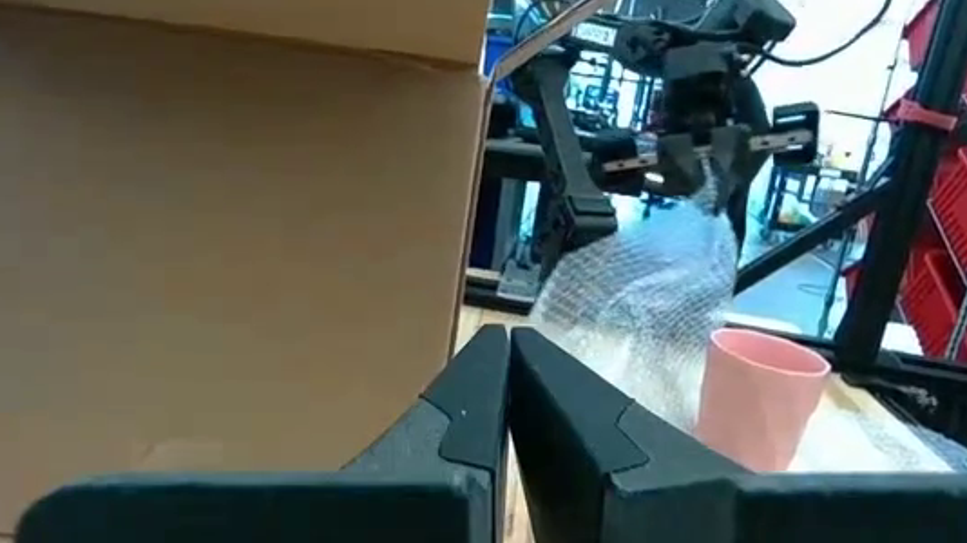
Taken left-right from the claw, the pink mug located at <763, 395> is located 0.22 m to the right.
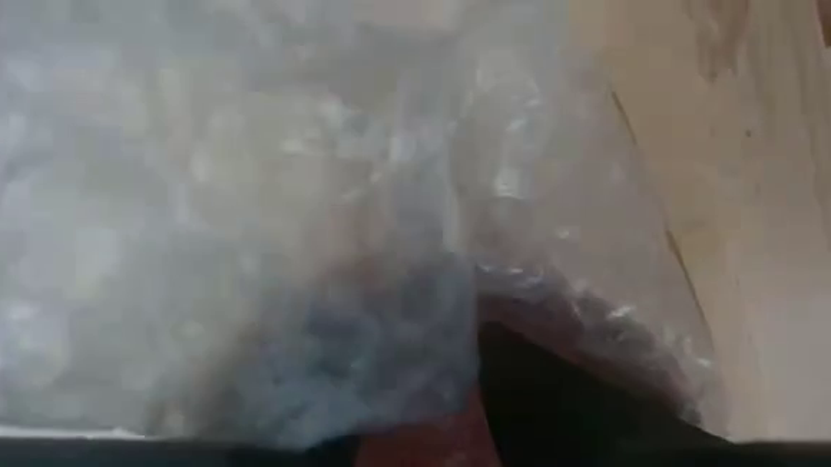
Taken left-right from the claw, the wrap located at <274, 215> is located 0.05 m to the left.
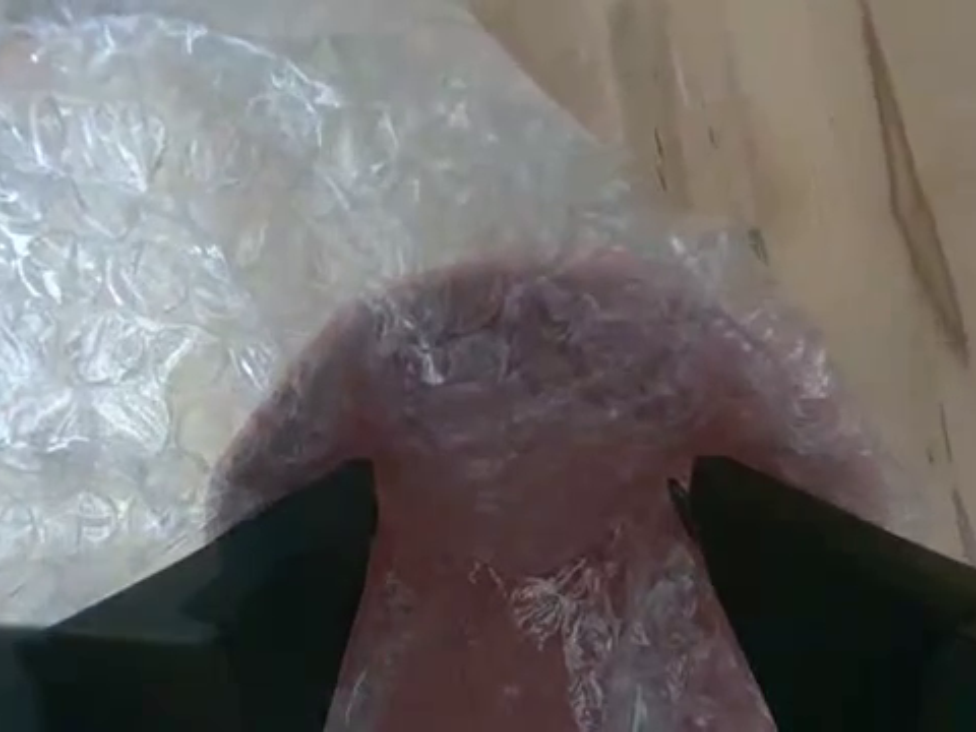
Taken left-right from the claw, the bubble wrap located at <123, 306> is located 0.10 m to the left.
